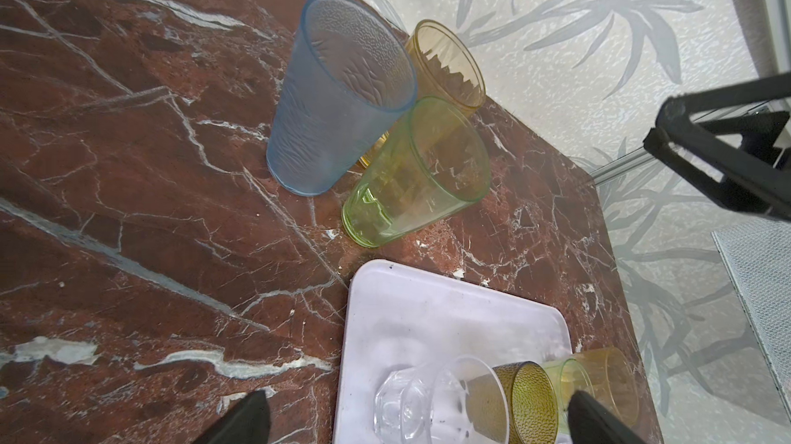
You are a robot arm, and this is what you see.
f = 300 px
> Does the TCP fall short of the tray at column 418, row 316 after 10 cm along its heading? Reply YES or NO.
YES.
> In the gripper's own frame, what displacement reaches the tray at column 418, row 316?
Left 0.2 cm; down 12.8 cm; forward 19.3 cm.
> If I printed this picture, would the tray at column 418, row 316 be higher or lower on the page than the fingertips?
Higher.
